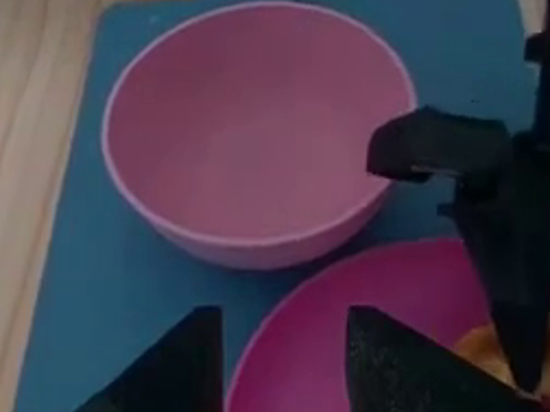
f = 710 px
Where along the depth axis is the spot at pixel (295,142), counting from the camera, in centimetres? 40.2 centimeters, roughly.
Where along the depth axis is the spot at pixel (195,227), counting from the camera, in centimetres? 37.0 centimeters, roughly.
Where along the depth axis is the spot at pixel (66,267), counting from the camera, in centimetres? 39.0 centimeters, roughly.
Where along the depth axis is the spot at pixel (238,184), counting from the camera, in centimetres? 39.2 centimeters, roughly.
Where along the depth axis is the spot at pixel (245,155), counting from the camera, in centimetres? 40.2 centimeters, roughly.
